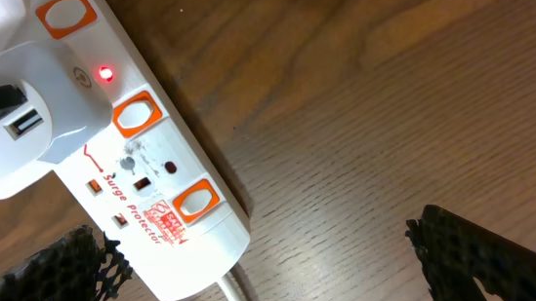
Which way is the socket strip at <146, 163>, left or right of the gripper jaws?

Left, no doubt.

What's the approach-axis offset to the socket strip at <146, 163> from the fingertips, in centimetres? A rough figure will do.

6 cm along the approach axis.

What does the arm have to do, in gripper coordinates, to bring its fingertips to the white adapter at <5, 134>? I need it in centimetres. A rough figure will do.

It's 9 cm to the left, 2 cm up and 3 cm forward in the gripper's frame.

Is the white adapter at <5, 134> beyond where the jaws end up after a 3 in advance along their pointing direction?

No

